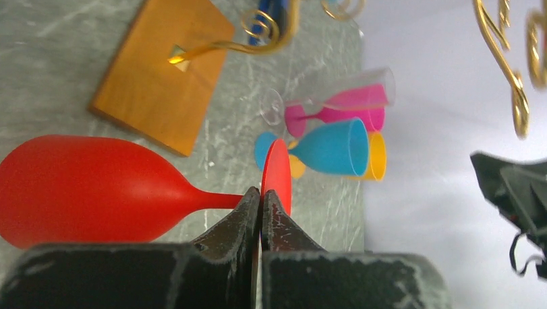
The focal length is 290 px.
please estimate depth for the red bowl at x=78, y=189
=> 161 millimeters
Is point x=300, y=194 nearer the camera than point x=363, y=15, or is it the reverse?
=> point x=300, y=194
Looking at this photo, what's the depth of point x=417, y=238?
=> 821 millimeters
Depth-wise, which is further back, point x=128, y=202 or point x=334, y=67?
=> point x=334, y=67
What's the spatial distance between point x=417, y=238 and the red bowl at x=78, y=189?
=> 869 millimeters
